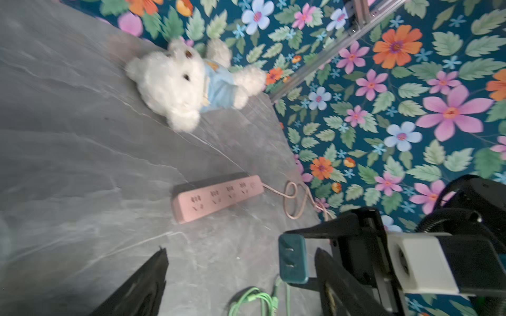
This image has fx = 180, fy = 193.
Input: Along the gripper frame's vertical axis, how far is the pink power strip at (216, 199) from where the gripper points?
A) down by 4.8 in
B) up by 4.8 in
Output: A
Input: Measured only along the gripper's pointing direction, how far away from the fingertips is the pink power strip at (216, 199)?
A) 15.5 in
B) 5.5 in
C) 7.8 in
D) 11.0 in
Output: C
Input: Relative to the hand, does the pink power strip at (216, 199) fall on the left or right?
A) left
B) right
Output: A
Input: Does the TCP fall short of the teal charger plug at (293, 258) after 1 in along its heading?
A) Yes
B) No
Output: A
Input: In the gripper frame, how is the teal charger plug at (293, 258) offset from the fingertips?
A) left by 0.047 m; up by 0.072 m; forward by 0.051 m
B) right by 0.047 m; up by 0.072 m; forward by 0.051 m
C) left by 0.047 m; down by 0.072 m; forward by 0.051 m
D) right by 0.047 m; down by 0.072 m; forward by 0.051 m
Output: D
